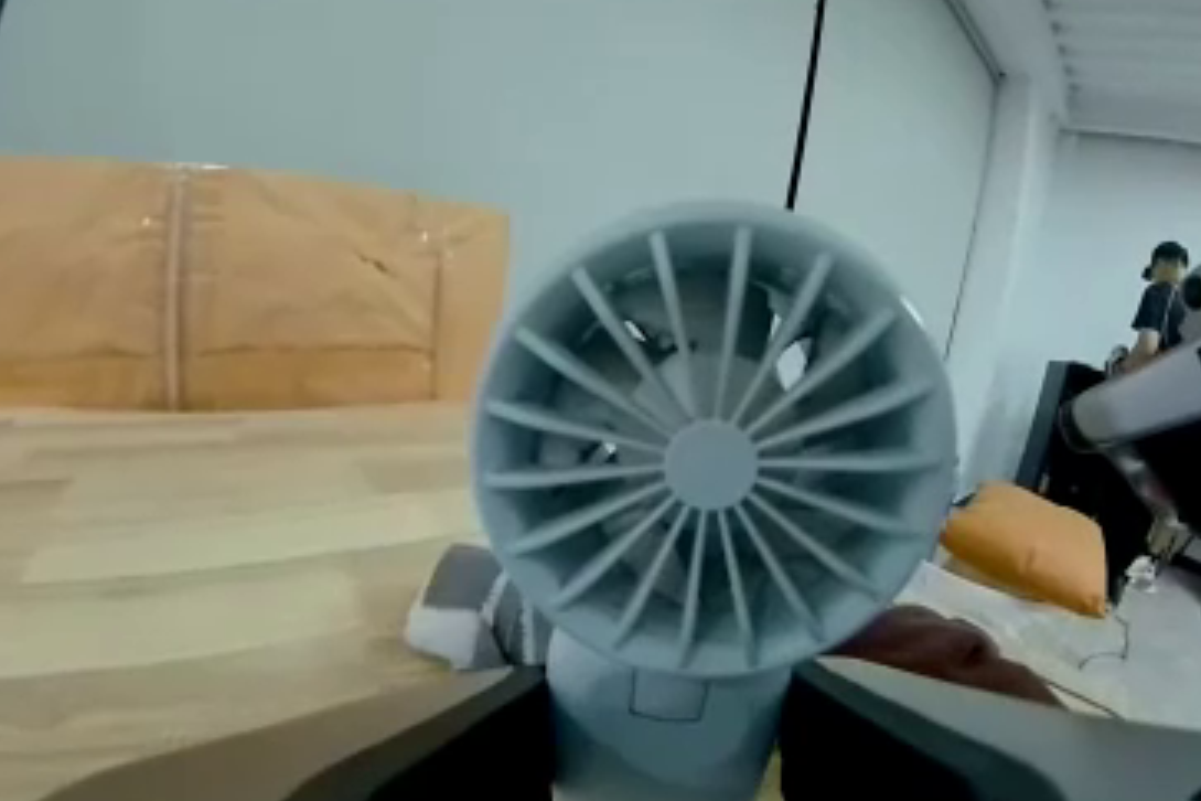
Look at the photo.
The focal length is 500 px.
**What width must the gripper clear to close on the round fan grille?**
Close to 3 in.

**What's the depth of the round fan grille in this frame?**
The round fan grille sits about 3 in away.

